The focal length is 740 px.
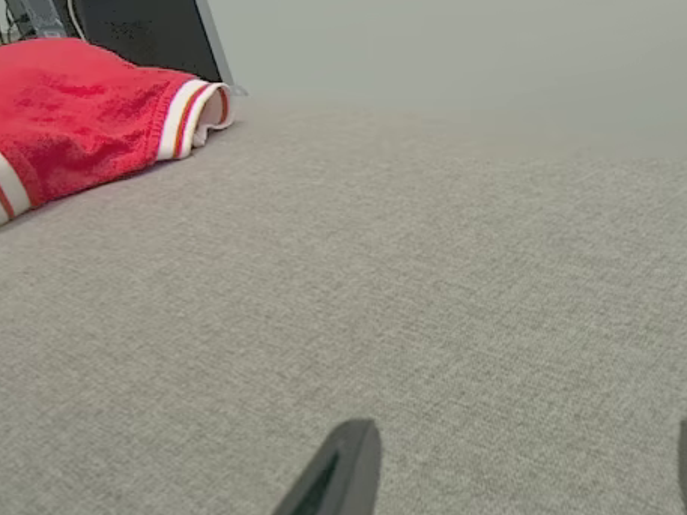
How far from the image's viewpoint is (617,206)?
0.273 meters

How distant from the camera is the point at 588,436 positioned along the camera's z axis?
0.537 ft

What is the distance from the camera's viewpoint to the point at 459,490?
6.29 inches

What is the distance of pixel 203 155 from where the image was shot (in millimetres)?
425

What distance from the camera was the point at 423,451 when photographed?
175 millimetres

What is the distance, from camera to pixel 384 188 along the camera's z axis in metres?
0.331

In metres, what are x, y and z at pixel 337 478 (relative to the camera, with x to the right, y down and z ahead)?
(-0.001, 0.028, 0.092)

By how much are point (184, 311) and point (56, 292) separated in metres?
0.063

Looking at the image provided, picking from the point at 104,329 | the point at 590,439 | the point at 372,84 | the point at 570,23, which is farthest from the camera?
the point at 372,84

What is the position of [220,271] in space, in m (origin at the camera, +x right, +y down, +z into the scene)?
(-0.043, 0.006, 0.286)

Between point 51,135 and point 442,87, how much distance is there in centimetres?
49.0

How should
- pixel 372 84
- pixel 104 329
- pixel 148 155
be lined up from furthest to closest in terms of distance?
pixel 372 84 > pixel 148 155 > pixel 104 329

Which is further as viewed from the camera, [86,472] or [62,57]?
[62,57]

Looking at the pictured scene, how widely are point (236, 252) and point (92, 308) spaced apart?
0.053 m

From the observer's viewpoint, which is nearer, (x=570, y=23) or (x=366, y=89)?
(x=570, y=23)

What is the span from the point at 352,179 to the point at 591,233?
127mm

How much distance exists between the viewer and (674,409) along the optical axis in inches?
6.47

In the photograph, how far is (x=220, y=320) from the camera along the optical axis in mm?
253

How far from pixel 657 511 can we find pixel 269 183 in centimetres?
25.8

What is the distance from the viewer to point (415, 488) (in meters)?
0.164

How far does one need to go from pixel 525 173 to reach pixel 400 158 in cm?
7.0

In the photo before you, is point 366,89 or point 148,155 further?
point 366,89

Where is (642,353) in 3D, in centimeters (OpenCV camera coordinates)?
(7.9, 2.5, 18.7)
